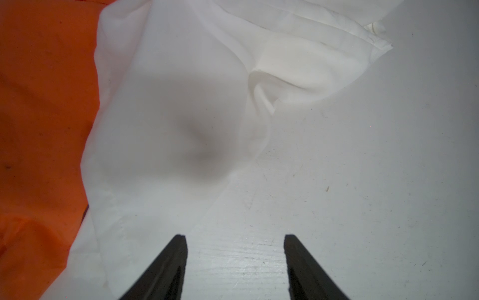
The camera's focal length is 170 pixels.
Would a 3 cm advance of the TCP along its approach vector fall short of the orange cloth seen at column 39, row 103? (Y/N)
Y
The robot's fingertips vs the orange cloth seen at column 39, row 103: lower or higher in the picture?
lower
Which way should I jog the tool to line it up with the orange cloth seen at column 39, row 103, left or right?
left
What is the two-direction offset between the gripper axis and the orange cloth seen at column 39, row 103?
left by 17.4 cm, up by 5.4 cm
